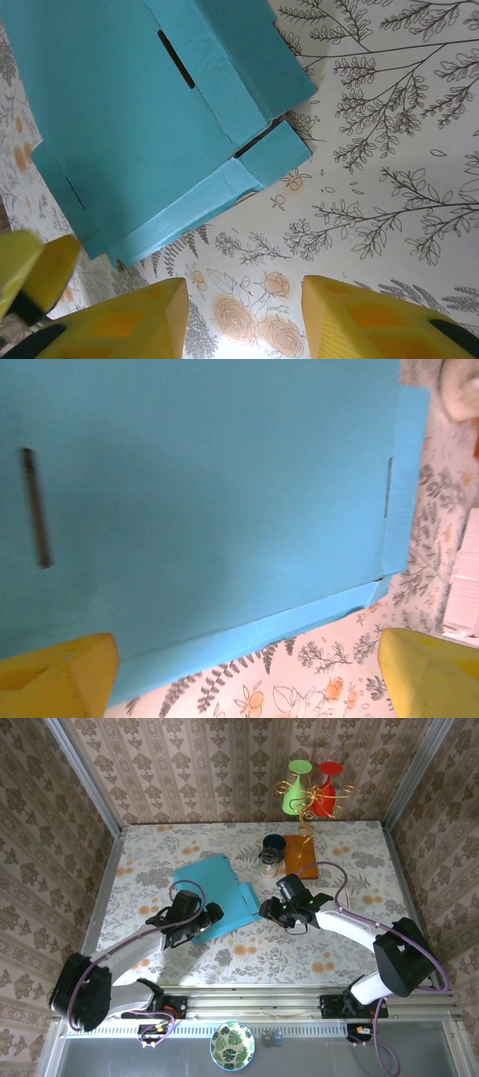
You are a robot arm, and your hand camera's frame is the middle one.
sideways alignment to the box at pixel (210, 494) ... 1.8 cm left.
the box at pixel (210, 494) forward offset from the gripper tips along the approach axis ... 6.9 cm.
